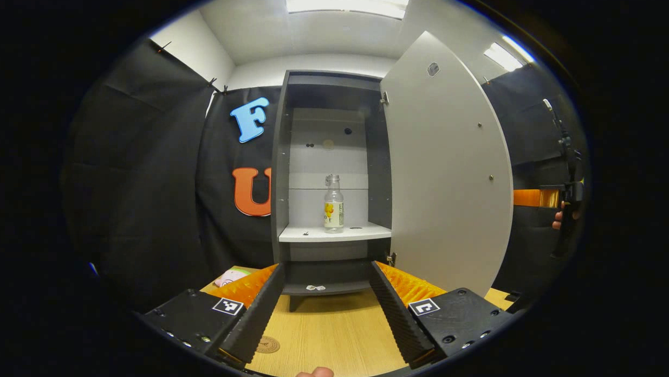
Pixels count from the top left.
[request] Please determine how far apart point x=250, y=143 and point x=264, y=135 are. (in mm) Leave out the unit.
[reply] 87
[request] Please determine how far apart point x=237, y=165 and point x=267, y=128 are. (in mm) Leave out the unit.
[reply] 271
[request] Please determine how far apart point x=249, y=186 and point x=228, y=217 are. (in mm) Leave out the unit.
[reply] 212
